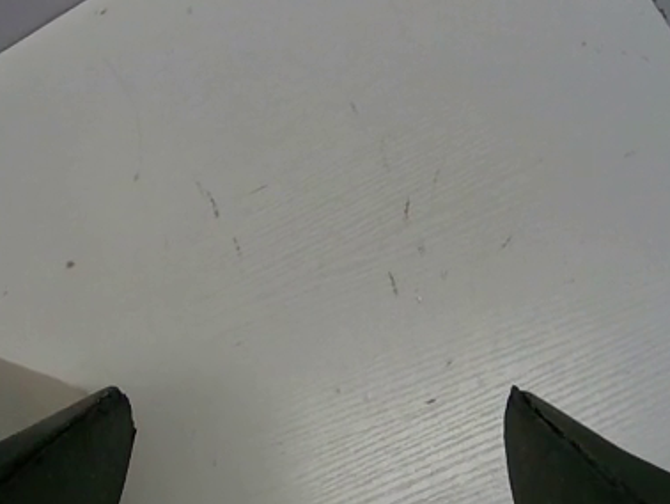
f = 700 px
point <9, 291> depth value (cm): 48
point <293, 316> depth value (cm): 39
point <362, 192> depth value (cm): 41
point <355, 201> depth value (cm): 41
